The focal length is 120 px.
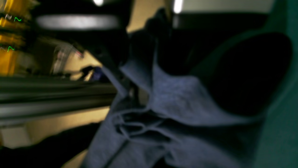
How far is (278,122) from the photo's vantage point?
118 mm

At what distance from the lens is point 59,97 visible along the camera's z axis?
0.253 metres

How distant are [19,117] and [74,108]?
0.283 ft

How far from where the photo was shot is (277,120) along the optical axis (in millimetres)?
118

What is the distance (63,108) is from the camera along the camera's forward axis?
26.1 centimetres

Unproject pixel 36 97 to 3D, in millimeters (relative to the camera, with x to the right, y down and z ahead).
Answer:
(-201, 26, 226)

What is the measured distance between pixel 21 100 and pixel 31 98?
0.047ft

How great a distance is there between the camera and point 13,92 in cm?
20.3

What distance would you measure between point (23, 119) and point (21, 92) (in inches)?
1.88

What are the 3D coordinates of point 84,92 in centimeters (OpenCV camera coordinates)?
(-15.0, 2.1, 28.7)

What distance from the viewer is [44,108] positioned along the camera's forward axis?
23.6 centimetres

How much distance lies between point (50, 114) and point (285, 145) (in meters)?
0.351

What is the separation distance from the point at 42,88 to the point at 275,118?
34.3cm

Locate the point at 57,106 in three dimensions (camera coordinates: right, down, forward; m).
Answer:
(-0.181, 0.046, 0.251)

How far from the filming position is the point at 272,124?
11.8 cm

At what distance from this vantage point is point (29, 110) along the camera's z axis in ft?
0.719

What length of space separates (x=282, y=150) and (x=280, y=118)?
0.031 meters

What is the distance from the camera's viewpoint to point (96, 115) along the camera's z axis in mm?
1453
